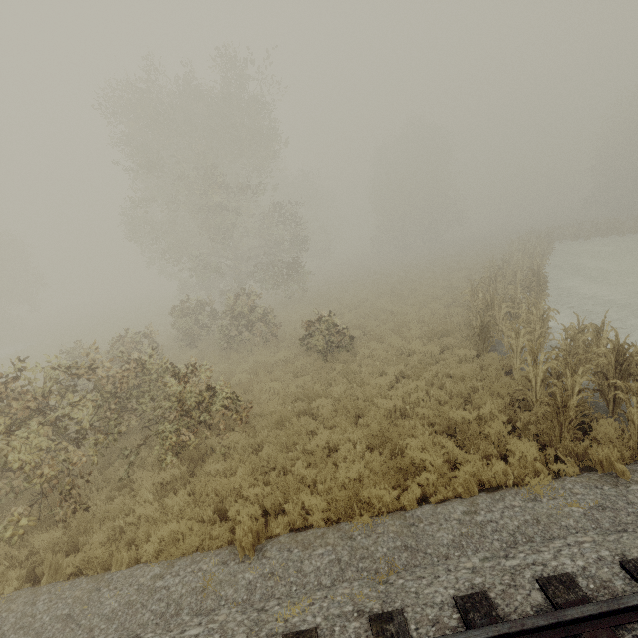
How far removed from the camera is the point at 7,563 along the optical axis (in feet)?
18.6

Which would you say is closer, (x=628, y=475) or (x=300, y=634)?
(x=300, y=634)

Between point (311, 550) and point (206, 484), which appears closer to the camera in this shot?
point (311, 550)

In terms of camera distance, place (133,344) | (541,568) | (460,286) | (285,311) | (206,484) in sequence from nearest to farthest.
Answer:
(541,568) < (206,484) < (133,344) < (460,286) < (285,311)

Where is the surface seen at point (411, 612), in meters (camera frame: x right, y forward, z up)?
(1.10, 3.79, -3.49)

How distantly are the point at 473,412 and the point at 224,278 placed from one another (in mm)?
25692

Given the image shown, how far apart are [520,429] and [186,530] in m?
7.20

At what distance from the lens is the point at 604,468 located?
5391 millimetres

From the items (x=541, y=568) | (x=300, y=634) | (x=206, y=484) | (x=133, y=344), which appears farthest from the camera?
(x=133, y=344)

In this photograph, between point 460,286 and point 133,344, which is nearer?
point 133,344

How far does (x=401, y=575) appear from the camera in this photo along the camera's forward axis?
14.1ft

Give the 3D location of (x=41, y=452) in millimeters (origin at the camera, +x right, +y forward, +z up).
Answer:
(-5922, 6805, -2839)

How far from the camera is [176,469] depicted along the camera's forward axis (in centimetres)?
743

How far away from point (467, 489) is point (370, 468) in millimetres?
1864

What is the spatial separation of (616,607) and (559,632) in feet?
2.11

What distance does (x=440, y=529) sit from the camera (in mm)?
4879

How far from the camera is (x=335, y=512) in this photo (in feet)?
18.0

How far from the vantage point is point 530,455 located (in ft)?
19.6

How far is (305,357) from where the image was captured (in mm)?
12695

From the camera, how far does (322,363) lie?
480 inches

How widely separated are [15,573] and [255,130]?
24491 millimetres

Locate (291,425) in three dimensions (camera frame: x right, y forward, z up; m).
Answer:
(-0.77, 8.93, -2.97)
